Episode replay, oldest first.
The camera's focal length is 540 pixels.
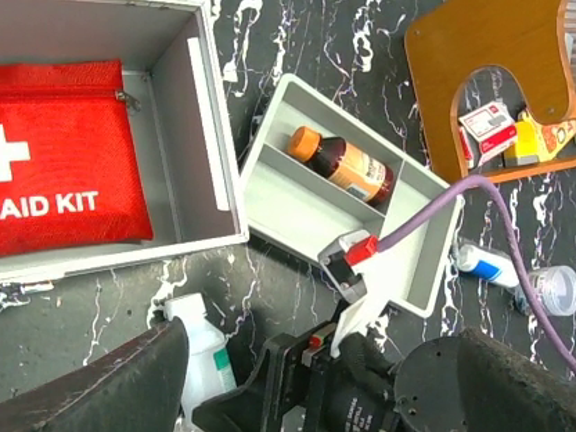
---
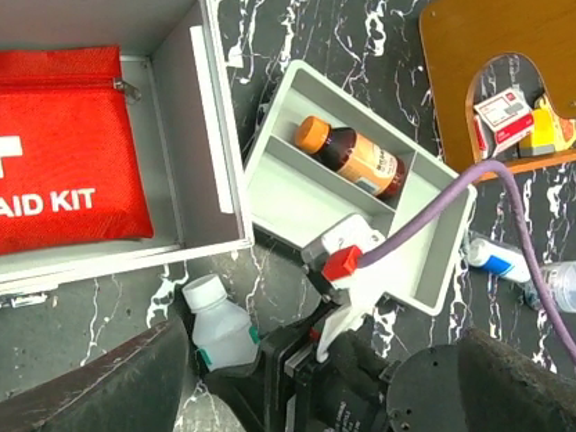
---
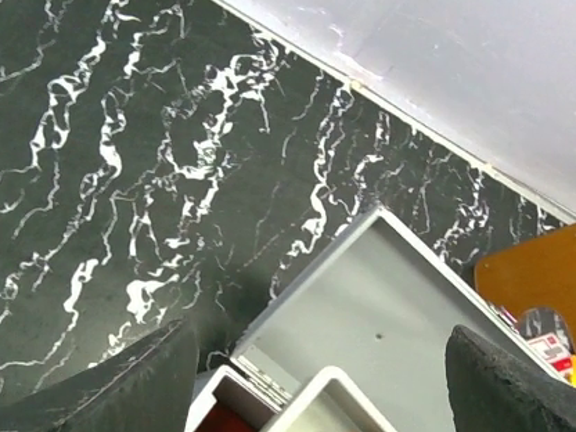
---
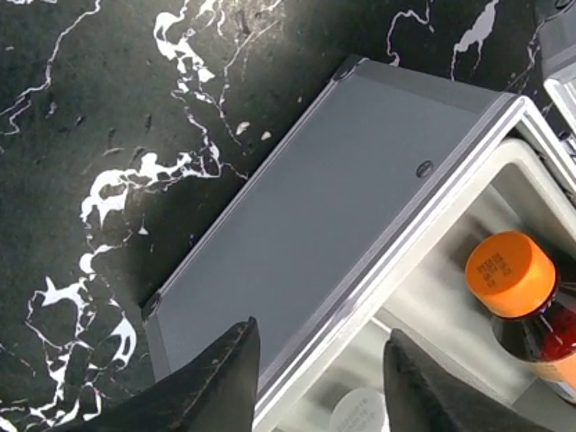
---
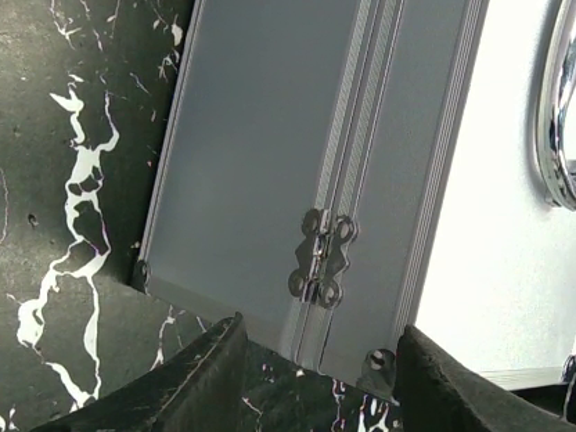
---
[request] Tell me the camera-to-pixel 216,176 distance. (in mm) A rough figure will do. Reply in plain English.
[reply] 196 mm.
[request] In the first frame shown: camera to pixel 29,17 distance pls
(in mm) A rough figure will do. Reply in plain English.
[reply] It's 338 mm away.
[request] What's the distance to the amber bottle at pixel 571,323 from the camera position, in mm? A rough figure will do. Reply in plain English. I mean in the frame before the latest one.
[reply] The amber bottle at pixel 571,323 sits about 189 mm away.
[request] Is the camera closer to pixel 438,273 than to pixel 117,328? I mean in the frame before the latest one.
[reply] Yes.
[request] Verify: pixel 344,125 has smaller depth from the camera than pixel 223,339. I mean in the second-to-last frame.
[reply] No.
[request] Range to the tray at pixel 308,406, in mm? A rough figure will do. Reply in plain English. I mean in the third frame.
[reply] I'd say 344 mm.
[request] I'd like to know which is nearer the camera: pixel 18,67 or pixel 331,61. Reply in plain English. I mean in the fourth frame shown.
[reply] Looks like pixel 18,67.
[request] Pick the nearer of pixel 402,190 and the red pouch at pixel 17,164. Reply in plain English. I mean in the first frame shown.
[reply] the red pouch at pixel 17,164
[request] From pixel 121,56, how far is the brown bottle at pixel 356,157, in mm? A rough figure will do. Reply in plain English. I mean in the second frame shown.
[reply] 199 mm
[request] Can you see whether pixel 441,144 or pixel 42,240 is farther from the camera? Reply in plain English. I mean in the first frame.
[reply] I think pixel 441,144.
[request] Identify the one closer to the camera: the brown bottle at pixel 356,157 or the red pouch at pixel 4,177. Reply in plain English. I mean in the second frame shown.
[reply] The closer one is the red pouch.
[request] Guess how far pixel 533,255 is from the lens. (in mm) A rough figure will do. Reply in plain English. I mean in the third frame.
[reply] Roughly 585 mm.
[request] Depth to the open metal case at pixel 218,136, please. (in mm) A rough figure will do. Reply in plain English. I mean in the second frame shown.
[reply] Close to 338 mm.
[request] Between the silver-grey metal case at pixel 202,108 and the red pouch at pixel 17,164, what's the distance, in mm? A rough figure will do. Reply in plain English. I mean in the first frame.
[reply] ~125 mm
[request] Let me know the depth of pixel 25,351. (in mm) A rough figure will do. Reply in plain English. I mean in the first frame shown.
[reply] Looks like 385 mm.
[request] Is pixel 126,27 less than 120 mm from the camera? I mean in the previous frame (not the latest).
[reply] No.
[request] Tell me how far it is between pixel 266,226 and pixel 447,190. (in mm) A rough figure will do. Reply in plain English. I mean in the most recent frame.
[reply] Around 58 mm.
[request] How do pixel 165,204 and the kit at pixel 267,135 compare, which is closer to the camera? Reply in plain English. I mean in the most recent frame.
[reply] The kit at pixel 267,135, I think.
